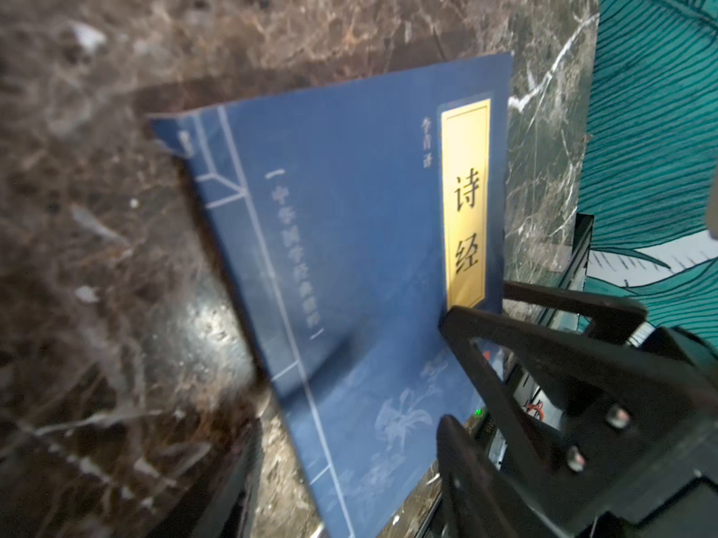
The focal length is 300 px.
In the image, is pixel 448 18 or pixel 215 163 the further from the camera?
pixel 448 18

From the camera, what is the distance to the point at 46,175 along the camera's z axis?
0.051 meters

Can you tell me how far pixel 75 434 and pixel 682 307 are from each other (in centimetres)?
62.0

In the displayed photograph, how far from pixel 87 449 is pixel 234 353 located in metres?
0.035

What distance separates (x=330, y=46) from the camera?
3.38 inches

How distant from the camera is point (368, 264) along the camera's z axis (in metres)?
0.100

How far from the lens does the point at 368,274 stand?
0.329 feet

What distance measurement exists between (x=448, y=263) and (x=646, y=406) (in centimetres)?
7.0

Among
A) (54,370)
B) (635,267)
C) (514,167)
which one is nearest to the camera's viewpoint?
(54,370)

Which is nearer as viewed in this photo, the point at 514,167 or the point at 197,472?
the point at 197,472

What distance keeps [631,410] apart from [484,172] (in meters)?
0.088

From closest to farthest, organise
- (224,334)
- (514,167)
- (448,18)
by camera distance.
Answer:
(224,334) < (448,18) < (514,167)

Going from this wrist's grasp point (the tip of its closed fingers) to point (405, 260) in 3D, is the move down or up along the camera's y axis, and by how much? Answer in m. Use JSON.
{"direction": "up", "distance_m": 0.051}

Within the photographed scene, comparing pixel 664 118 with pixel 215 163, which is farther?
pixel 664 118

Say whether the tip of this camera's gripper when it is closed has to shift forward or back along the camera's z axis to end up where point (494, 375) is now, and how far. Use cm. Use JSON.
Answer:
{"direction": "forward", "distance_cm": 3.1}

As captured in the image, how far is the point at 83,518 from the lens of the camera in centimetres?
6.8

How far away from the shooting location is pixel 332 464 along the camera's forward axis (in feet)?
0.378

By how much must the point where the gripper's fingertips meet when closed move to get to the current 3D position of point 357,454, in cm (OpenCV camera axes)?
(0.3, 2.2, 2.6)

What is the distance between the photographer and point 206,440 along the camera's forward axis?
0.281 ft

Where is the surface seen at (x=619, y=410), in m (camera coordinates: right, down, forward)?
(0.077, 0.039, 0.094)

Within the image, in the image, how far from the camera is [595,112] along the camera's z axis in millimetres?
362

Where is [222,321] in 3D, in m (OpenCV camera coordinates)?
(-0.037, 0.013, 0.081)

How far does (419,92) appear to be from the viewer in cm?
9.5

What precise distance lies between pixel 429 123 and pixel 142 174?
0.084 metres

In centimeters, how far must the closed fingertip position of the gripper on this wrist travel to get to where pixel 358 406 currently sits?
1.8

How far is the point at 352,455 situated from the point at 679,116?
1.455ft

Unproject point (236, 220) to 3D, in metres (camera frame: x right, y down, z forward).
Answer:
(-0.029, -0.011, 0.070)
